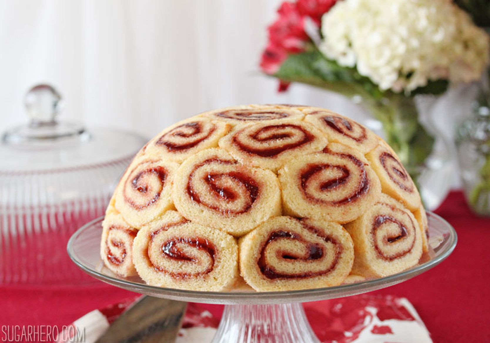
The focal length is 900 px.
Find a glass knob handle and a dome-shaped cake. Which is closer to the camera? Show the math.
Glass knob handle: pixel (43, 105), depth ≈ 97.8 cm
Dome-shaped cake: pixel (264, 203), depth ≈ 65.3 cm
Comparison: 65.3 < 97.8
Closer to the camera: dome-shaped cake
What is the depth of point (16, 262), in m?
0.931
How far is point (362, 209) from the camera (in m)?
0.663
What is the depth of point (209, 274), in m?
0.652
